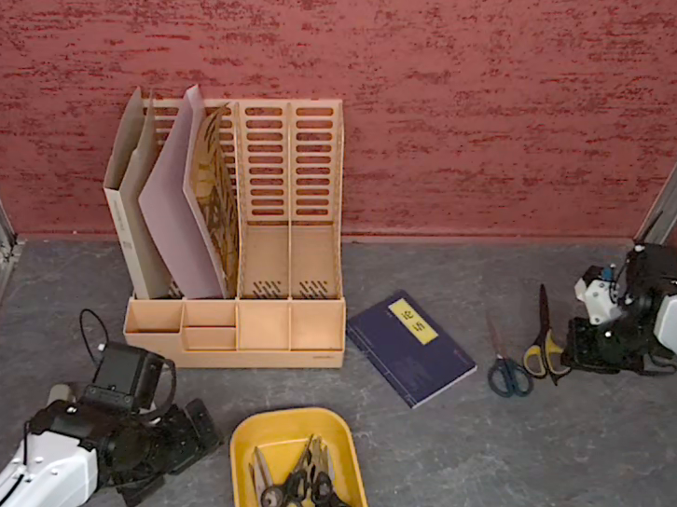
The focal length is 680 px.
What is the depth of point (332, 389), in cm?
103.8
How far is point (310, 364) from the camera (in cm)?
105.6
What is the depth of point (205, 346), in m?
1.05
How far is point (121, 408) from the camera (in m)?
0.67
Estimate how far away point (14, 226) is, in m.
1.26
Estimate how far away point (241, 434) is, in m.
0.93
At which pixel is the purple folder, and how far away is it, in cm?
(167, 204), 95.7 cm
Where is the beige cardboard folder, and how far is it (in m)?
(136, 239), 0.929 m
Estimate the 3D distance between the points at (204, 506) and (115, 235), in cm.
39.0
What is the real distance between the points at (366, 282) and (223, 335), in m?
0.28
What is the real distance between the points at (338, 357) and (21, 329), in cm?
52.8
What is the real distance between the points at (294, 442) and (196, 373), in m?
0.20
